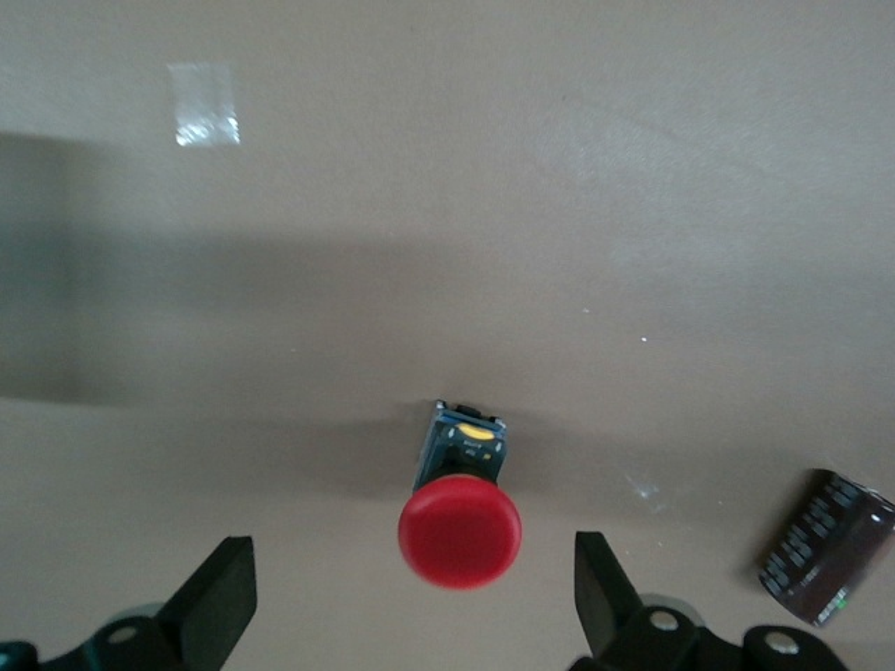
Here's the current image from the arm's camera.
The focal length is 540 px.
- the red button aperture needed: 38mm.
